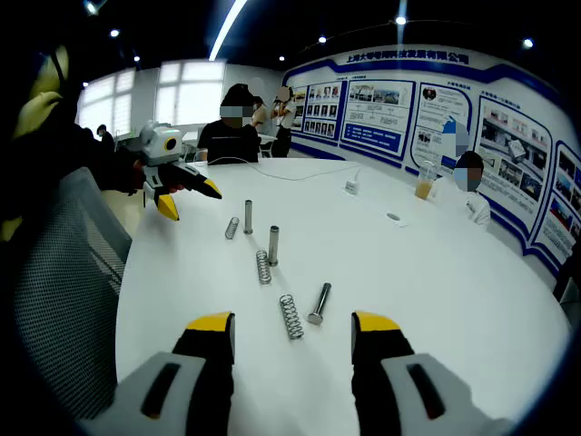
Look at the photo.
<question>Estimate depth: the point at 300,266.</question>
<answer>27 centimeters</answer>
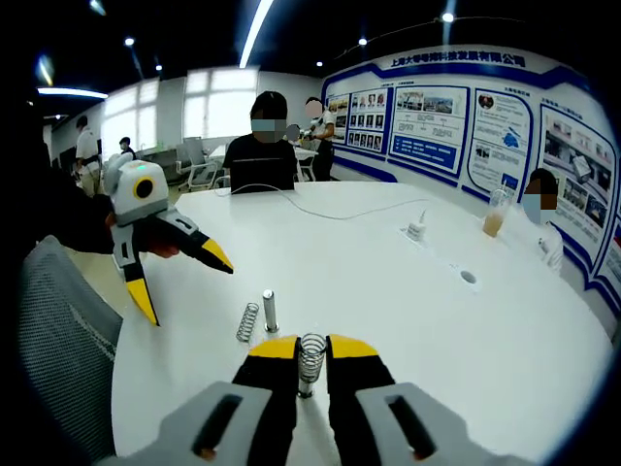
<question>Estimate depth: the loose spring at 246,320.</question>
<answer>23 centimeters</answer>
